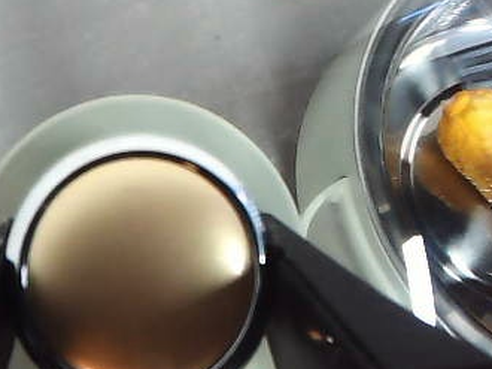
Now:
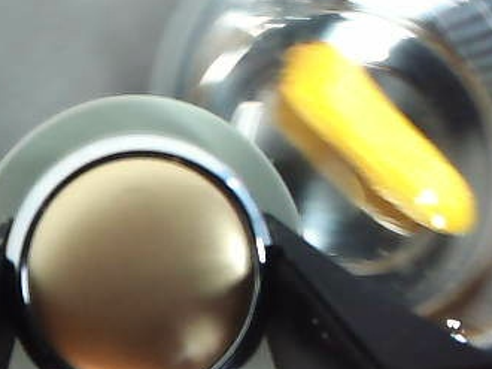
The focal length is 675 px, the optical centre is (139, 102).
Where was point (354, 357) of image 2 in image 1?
on the gripper
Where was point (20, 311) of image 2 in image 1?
on the gripper
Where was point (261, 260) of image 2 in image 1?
on the gripper
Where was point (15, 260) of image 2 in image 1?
on the gripper
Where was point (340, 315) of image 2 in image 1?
on the gripper
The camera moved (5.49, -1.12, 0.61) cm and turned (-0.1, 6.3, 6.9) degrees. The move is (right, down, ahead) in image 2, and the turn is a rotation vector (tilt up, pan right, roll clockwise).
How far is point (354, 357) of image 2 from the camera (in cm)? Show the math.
Same point in image 1: it moves with the camera, so can't triangulate
Depth ~ 8.3 cm
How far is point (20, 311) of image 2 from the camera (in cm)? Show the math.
Same point in image 1: it moves with the camera, so can't triangulate
Depth ~ 10.7 cm
